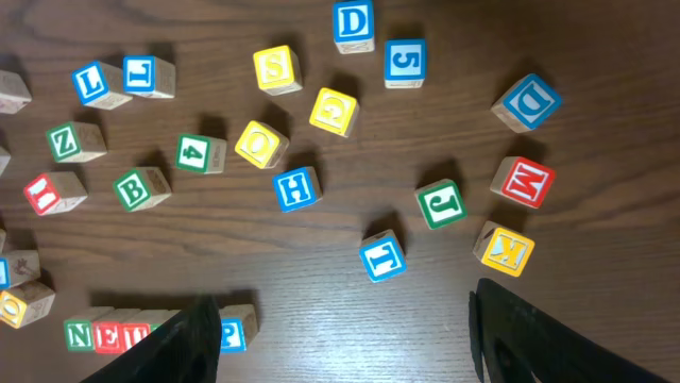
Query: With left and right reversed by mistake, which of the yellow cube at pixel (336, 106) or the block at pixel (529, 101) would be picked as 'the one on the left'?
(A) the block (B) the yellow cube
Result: A
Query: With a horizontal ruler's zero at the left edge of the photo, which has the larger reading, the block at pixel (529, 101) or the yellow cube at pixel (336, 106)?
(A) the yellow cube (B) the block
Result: B
